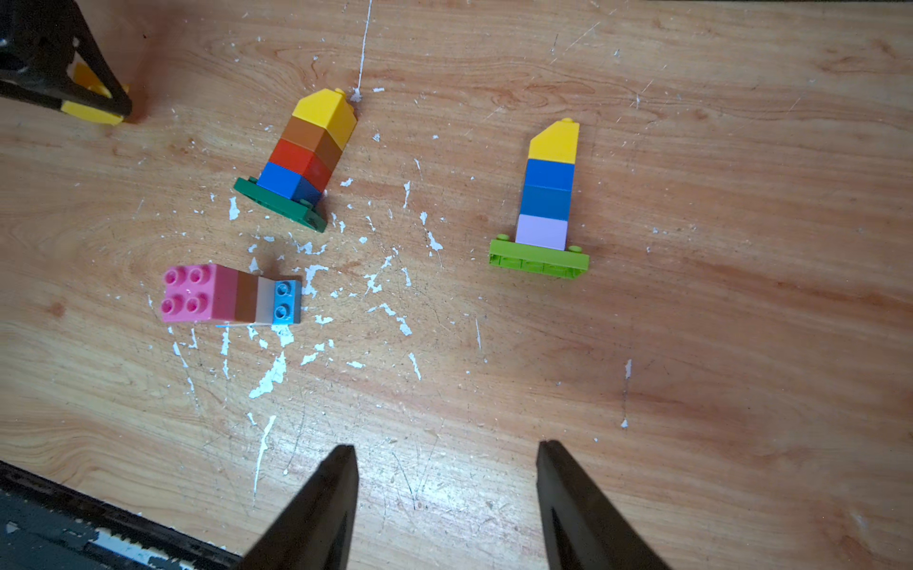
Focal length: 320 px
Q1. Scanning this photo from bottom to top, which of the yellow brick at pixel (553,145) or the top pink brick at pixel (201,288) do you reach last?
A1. the yellow brick

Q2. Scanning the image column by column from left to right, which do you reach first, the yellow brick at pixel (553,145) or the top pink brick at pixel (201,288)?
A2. the top pink brick

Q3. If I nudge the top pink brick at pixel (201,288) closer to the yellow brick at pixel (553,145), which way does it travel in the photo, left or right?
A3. right

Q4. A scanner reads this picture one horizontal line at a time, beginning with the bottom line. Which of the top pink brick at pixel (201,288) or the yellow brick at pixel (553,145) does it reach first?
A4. the top pink brick

